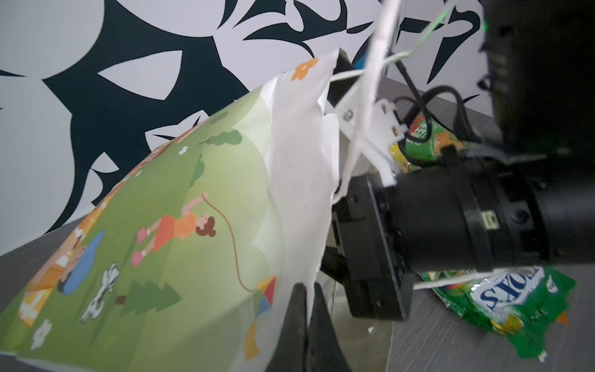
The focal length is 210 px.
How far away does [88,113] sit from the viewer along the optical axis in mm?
308

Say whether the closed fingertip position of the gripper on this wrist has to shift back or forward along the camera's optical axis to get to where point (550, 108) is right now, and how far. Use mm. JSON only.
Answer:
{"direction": "back", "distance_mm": 25}

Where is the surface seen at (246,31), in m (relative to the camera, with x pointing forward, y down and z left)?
(0.386, -0.254, 0.110)

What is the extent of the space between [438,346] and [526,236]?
0.18 meters

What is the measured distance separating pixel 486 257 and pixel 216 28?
44.5 centimetres

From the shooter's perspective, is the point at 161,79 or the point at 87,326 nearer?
the point at 87,326

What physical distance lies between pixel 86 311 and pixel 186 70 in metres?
0.35

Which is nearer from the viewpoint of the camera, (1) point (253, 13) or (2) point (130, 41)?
(2) point (130, 41)

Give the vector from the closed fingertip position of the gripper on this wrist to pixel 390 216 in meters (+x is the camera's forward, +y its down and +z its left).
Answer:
(0.015, -0.032, -0.045)

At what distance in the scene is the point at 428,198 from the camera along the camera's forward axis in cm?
10.5

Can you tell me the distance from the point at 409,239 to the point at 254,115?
11.5 centimetres

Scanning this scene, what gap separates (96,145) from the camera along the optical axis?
330 mm

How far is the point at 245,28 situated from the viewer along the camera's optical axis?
382mm

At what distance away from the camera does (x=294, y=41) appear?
45.3 cm

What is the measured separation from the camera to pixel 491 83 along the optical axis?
3.25 inches

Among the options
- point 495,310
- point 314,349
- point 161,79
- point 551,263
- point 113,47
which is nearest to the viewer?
point 314,349

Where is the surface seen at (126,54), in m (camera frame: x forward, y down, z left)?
(0.303, -0.169, 0.262)

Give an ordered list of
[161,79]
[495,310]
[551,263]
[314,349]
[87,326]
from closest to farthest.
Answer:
[314,349] < [551,263] < [87,326] < [495,310] < [161,79]

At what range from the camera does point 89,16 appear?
0.870 feet

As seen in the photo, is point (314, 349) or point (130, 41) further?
point (130, 41)

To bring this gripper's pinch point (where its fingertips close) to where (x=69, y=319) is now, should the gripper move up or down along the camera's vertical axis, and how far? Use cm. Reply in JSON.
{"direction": "down", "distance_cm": 3.0}

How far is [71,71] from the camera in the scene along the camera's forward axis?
0.913ft

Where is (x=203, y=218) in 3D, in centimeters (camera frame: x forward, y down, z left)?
(11.4, 2.1, 5.6)

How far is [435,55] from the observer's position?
54.5 cm

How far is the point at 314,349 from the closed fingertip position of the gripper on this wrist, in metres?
0.03

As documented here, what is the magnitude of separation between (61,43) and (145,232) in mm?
313

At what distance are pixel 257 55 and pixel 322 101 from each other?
363 mm
